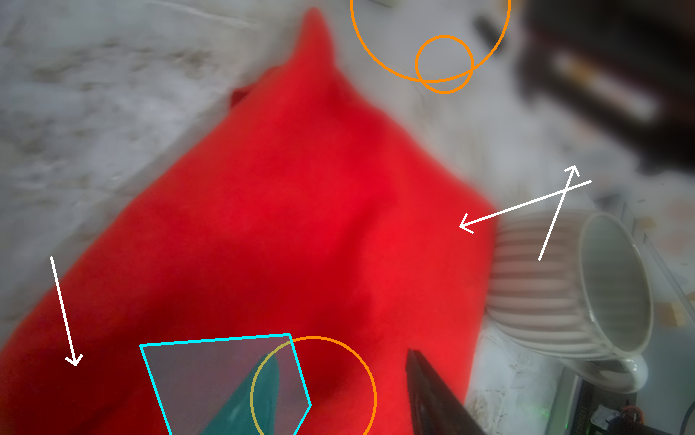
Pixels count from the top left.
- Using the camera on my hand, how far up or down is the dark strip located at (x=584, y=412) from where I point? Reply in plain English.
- In the gripper's frame, the dark strip located at (x=584, y=412) sits relative to its pointing line, up or down, at 0.159 m down.
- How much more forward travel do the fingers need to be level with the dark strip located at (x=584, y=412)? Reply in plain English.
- In the pointing direction, the distance still to close between the jaws and the dark strip located at (x=584, y=412) is 0.067 m.
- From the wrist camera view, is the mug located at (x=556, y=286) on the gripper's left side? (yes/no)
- No.
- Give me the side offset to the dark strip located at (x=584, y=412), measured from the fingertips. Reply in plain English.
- Measured sideways from the fingers, the position of the dark strip located at (x=584, y=412) is 0.228 m to the right.
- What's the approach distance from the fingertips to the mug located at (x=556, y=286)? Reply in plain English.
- The gripper's remaining advance to be level with the mug located at (x=556, y=286) is 0.058 m.
